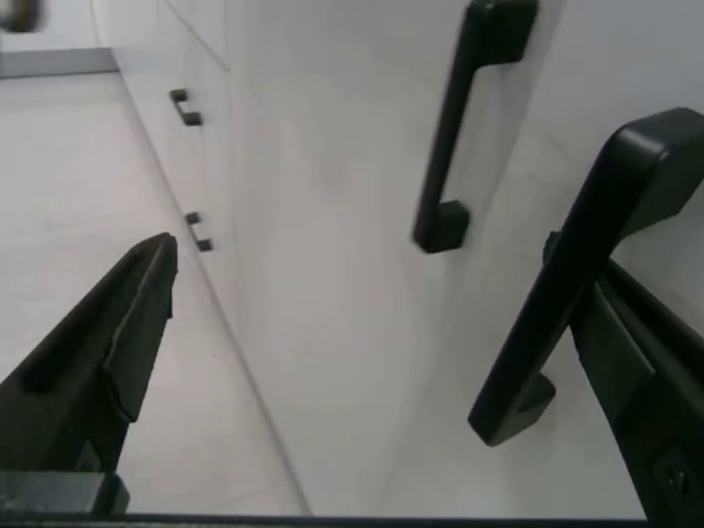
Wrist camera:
Prompt: Of the point at <11, 162> and the point at <612, 354>, which one is farther from the camera?
Response: point at <11, 162>

Prompt: Which is farther away in this picture, the point at <697, 59> or the point at <404, 167>?
Response: point at <404, 167>

Prompt: what depth is the point at <56, 219> at
[cm] Just the number.
Response: 106.4

Prompt: Compute the depth of the point at <493, 481> in camera coordinates. [cm] Just the number.
Response: 23.2

Prompt: Give me the range from the camera to the point at <37, 239>. [cm] Just the number.
Response: 101.0

